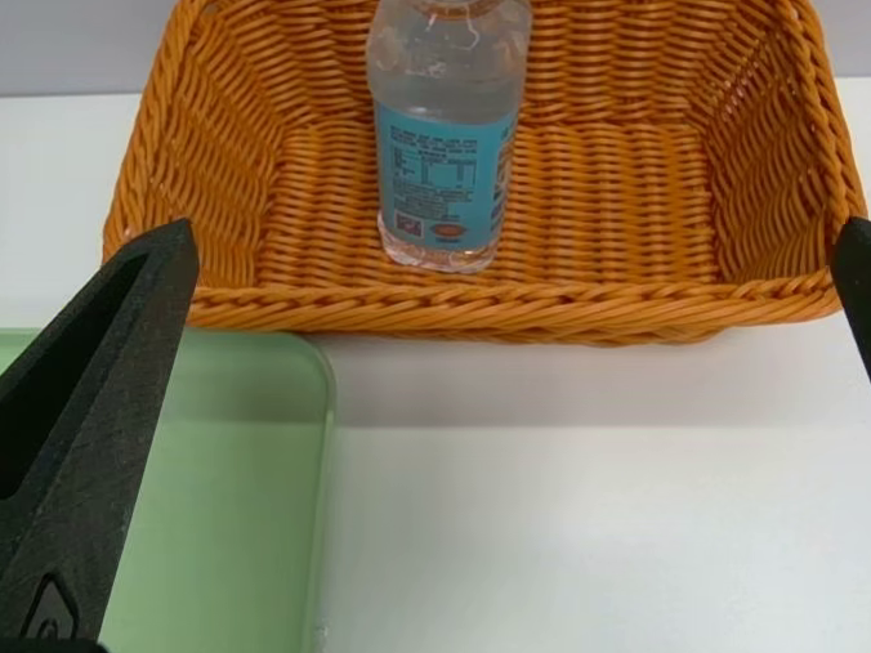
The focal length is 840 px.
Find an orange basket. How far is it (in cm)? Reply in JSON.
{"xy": [687, 189], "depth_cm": 41.9}
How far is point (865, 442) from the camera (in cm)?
35.5
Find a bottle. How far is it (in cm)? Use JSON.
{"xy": [447, 48], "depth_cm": 28.9}
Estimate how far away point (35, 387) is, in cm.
8.7
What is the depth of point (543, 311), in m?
0.304
